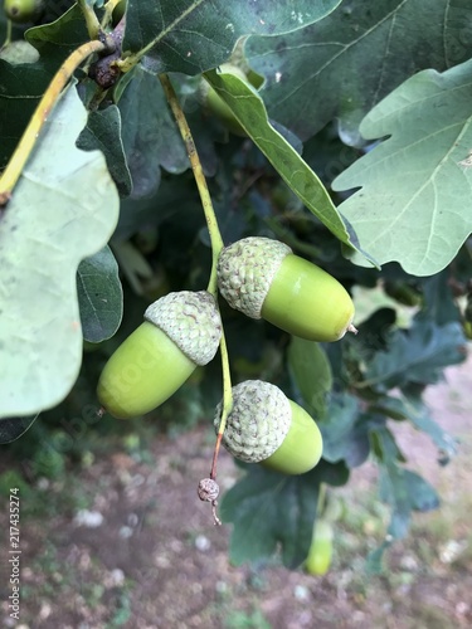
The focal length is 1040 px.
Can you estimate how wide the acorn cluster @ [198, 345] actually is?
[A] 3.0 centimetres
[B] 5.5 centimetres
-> B
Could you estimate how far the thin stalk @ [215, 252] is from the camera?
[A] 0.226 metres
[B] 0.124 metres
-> A
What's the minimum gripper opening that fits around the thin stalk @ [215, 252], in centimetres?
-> 0.3 centimetres.
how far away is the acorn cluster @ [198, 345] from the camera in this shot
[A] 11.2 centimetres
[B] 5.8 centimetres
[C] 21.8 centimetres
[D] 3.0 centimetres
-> C
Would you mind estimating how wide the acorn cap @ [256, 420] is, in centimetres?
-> 1.8 centimetres.
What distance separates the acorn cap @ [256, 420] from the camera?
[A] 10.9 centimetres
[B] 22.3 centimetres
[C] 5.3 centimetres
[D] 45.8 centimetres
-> B
